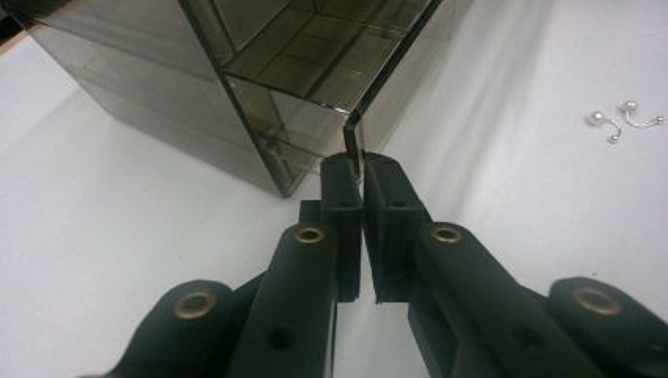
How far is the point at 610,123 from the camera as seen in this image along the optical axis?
154mm

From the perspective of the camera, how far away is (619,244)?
127 mm

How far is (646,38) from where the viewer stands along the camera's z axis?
177mm

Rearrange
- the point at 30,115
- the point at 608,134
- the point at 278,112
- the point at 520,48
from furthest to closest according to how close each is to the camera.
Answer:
the point at 30,115 > the point at 520,48 > the point at 608,134 > the point at 278,112

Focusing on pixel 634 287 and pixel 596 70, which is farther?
pixel 596 70

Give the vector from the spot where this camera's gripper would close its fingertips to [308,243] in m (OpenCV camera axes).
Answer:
(-0.015, 0.010, -0.038)

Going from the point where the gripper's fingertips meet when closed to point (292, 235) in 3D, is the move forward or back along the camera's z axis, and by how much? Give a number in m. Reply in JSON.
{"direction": "back", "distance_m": 0.036}

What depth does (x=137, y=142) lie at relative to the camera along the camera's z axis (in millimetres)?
192

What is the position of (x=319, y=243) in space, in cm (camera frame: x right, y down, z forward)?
(-0.3, 1.2, 7.3)

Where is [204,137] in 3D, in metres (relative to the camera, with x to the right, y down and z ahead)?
(-0.055, -0.022, 0.144)

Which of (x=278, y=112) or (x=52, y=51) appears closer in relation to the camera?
(x=278, y=112)

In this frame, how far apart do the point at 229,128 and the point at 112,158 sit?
109mm

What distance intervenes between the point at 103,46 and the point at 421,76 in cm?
14.3

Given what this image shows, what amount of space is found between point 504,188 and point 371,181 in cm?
7.9

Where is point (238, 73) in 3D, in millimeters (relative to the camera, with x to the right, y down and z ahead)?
(-28, -34, 101)

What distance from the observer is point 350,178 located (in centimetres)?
9.4

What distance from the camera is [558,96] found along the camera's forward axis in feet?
0.542

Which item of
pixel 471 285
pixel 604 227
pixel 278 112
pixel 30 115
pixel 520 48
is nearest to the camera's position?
pixel 471 285

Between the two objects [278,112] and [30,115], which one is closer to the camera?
[278,112]

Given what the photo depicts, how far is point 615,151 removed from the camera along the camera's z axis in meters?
0.146

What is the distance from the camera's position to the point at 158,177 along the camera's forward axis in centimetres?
17.6

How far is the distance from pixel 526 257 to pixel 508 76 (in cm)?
9.9

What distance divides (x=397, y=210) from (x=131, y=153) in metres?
0.169

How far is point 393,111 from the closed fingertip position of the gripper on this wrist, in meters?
0.067

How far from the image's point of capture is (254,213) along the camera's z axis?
0.156 m

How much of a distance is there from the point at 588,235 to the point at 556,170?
0.030 m

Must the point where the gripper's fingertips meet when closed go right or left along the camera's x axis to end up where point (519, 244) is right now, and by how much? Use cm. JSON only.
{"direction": "right", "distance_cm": 6.2}
